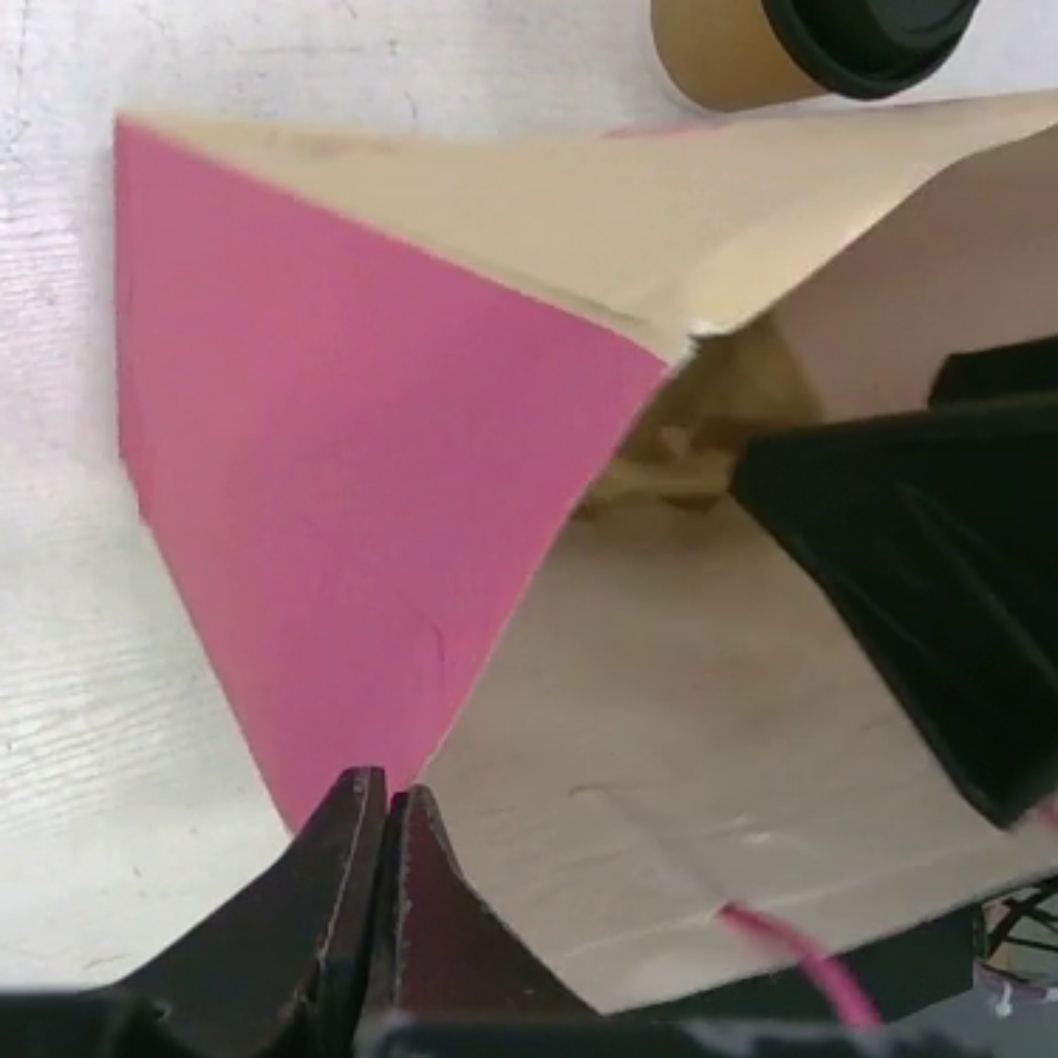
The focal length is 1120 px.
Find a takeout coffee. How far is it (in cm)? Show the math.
Position in the image: (742, 46)
Edge pixels: (654, 48), (954, 48)
Span in pixels = 954 - 654 = 300 px
True span ≈ 10.4 cm
Distance = focal length × true span / span in pixels = 1120 × 10.4 / 300 = 38.8 cm
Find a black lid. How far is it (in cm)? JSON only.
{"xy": [867, 41], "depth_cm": 33.9}
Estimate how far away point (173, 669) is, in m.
0.401
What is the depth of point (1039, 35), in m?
0.492
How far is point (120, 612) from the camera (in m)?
0.389
